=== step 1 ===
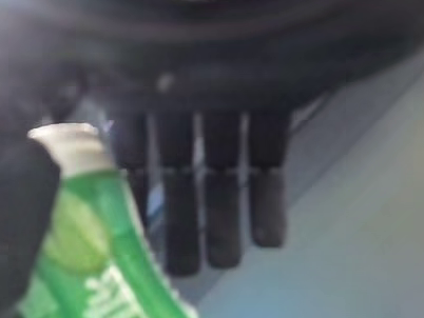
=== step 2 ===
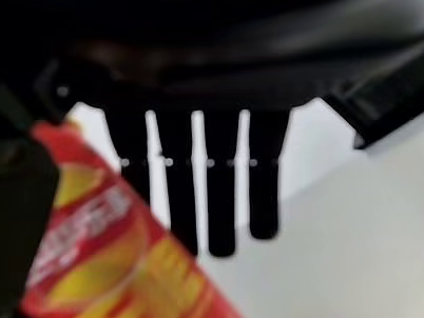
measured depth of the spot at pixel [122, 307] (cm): 10.6
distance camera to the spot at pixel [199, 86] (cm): 6.9
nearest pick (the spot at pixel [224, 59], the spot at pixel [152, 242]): spot at pixel [224, 59]
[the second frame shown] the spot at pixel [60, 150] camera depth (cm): 12.5
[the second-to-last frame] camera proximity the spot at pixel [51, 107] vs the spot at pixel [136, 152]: spot at pixel [51, 107]
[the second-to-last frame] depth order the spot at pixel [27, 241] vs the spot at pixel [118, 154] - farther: spot at pixel [118, 154]
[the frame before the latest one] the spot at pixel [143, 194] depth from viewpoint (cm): 11.6
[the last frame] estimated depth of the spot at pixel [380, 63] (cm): 6.1
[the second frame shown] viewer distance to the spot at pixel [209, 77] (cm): 6.5
